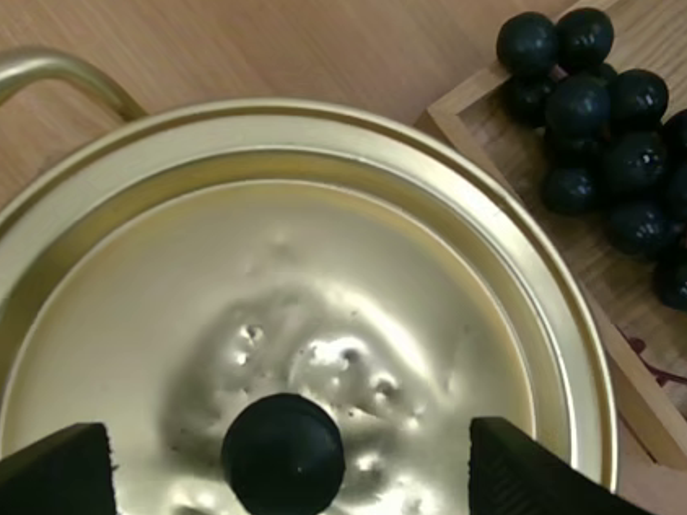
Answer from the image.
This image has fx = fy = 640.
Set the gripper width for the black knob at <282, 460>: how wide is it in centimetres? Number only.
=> 2.6
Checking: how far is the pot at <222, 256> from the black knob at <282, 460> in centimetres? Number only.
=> 5.2
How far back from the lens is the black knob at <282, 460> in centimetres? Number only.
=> 13.6
